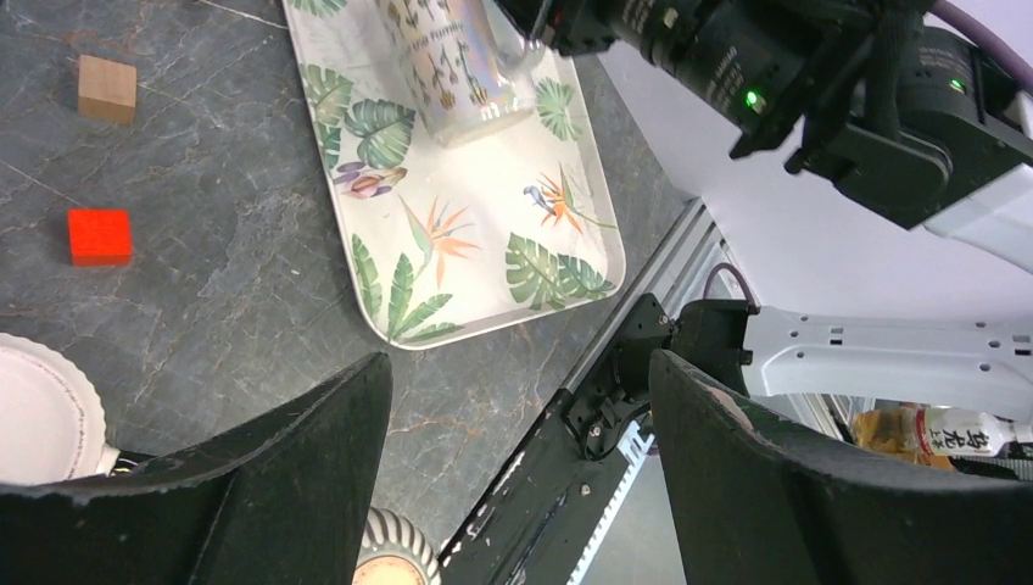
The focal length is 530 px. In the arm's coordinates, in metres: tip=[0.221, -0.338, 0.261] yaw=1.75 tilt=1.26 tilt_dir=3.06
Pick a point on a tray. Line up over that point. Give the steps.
Tray: at (479, 222)
Going straight down, the gripper lands at: (275, 411)
Error right in the picture ≈ 0.147 m
Error up in the picture ≈ 0.168 m
Picture right, in the arm's axes = (cos(yaw), sin(yaw)) = (cos(1.75), sin(1.75)) = (-0.178, 0.984)
Picture up, in the arm's axes = (-sin(yaw), cos(yaw)) = (-0.984, -0.178)
Move = error right · picture right + error up · picture up = 0.147 · (-0.178, 0.984) + 0.168 · (-0.984, -0.178) = (-0.191, 0.115) m
Target = tip + move = (0.221, -0.338) + (-0.191, 0.115) = (0.030, -0.223) m
Length of the move = √((-0.191)² + 0.115²) = 0.223 m
Lined up before the move (within 0.02 m)? 0.223 ≥ 0.02, so no
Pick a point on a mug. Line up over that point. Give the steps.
Mug: at (468, 60)
Going straight down, the gripper lands at: (275, 411)
Error right in the picture ≈ 0.074 m
Error up in the picture ≈ 0.240 m
Picture right, in the arm's axes = (cos(yaw), sin(yaw)) = (cos(1.75), sin(1.75)) = (-0.178, 0.984)
Picture up, in the arm's axes = (-sin(yaw), cos(yaw)) = (-0.984, -0.178)
Move = error right · picture right + error up · picture up = 0.074 · (-0.178, 0.984) + 0.240 · (-0.984, -0.178) = (-0.249, 0.030) m
Target = tip + move = (0.221, -0.338) + (-0.249, 0.030) = (-0.028, -0.308) m
Length of the move = √((-0.249)² + 0.030²) = 0.251 m
Lined up before the move (within 0.02 m)? 0.251 ≥ 0.02, so no
